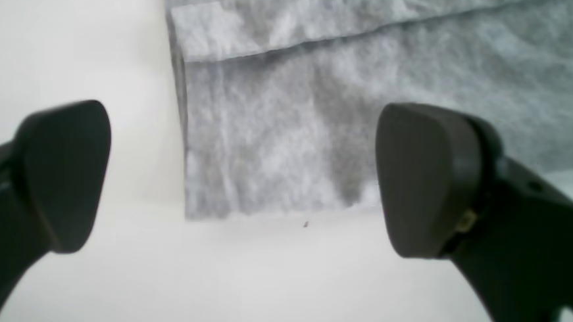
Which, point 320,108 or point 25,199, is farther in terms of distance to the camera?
point 320,108

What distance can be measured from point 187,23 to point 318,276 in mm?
145

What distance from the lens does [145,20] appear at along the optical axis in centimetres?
19.5

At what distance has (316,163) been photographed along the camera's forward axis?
0.562 ft

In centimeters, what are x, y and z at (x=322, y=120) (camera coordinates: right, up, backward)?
(1.7, 2.0, -17.6)

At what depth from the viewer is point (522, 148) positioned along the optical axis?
0.552 feet

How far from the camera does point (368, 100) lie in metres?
0.178

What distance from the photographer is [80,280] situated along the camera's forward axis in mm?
165

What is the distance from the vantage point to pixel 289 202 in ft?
0.549

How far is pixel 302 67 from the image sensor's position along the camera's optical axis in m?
0.183

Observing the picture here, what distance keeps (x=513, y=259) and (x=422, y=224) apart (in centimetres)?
1.7

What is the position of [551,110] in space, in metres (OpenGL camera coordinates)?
(0.118, 0.023, -0.172)

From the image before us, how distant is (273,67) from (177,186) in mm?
77

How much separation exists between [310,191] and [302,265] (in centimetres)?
3.3

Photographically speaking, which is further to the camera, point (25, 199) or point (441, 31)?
point (441, 31)

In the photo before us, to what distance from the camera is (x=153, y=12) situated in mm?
196

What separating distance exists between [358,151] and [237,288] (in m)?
0.083

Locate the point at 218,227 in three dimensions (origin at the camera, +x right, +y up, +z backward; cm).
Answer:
(-3.2, -3.1, -16.6)

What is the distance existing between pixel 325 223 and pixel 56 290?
5.28 inches

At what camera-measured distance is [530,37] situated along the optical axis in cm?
18.0
